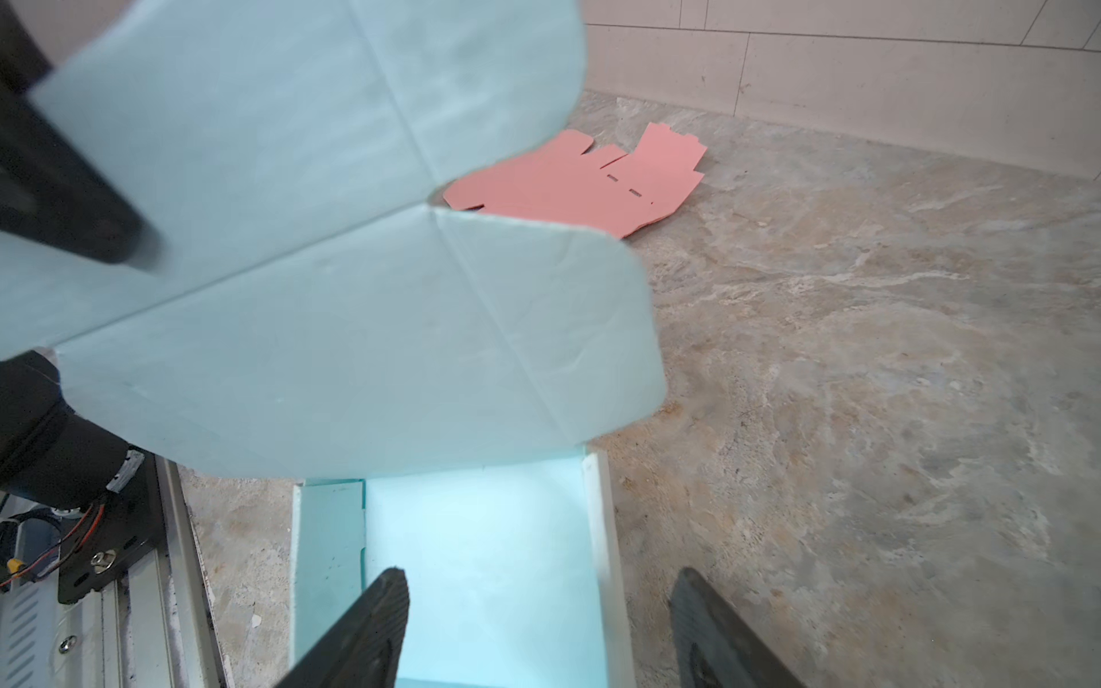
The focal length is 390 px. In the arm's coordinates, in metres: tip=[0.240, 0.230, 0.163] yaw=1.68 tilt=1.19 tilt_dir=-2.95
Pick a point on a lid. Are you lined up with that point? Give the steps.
Lid: at (357, 298)
Going straight down, the gripper lands at: (582, 665)
Offset right in the picture ≈ -0.029 m
Offset up in the picture ≈ 0.046 m
Picture right, in the arm's axes = (cos(yaw), sin(yaw)) = (cos(1.68), sin(1.68)) = (-0.109, 0.994)
Picture up, in the arm's axes = (-sin(yaw), cos(yaw)) = (-0.994, -0.109)
Move = offset right × picture right + offset up × picture up = -0.029 × (-0.109, 0.994) + 0.046 × (-0.994, -0.109) = (-0.043, -0.034) m
Goal = tip + move = (0.240, 0.230) + (-0.043, -0.034) = (0.197, 0.196) m
Length of the move = √((-0.043)² + (-0.034)²) = 0.055 m
Lined up (within 0.02 m)? 0.055 ≥ 0.02, so no
